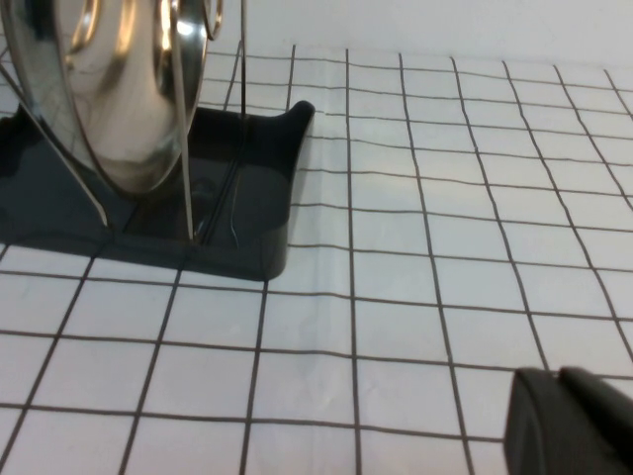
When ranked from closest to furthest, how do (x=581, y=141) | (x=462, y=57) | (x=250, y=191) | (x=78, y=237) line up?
1. (x=78, y=237)
2. (x=250, y=191)
3. (x=581, y=141)
4. (x=462, y=57)

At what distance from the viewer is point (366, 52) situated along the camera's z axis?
55.9cm

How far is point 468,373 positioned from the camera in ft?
1.01

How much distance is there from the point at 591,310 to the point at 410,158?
0.542 ft

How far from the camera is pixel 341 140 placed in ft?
1.49

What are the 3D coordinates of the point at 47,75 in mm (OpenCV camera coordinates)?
(-103, -68, 234)

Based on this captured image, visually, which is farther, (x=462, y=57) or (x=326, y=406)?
(x=462, y=57)

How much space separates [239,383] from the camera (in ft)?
0.95

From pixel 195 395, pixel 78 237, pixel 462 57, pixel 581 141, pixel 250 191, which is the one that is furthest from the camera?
pixel 462 57

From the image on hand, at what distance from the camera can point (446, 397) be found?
0.30 meters

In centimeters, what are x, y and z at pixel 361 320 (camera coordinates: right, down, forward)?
(2.6, 3.8, 32.6)

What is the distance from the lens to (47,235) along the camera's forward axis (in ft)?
1.12

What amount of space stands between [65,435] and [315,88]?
1.128ft

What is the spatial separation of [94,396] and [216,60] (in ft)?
1.12

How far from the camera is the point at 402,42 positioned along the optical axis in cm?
56.2

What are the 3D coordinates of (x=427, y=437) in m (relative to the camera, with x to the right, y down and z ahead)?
(0.052, 0.086, 0.278)

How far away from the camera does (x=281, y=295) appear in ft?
1.10

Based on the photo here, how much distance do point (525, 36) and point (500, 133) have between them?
5.37 inches

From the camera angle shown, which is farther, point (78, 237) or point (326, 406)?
point (78, 237)

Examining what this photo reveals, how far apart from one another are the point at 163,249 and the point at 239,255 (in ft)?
0.14

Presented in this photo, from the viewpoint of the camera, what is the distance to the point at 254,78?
1.674 ft

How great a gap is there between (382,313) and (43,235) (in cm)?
19.6

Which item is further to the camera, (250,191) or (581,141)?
(581,141)
